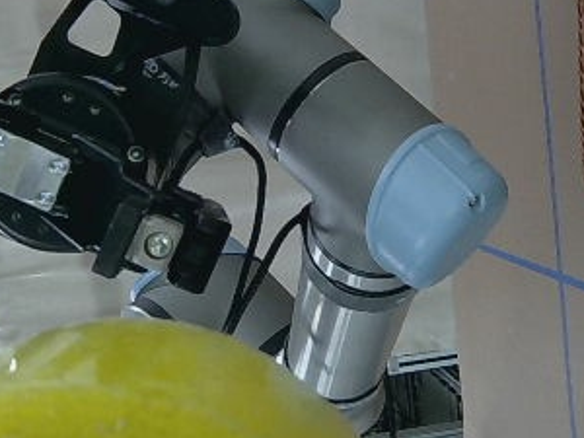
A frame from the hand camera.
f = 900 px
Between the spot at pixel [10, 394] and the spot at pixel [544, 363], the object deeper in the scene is the spot at pixel [544, 363].
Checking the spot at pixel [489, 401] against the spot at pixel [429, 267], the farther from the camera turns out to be the spot at pixel [489, 401].
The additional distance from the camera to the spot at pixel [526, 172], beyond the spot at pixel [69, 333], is 38 inches.
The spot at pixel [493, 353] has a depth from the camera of 52 inches.
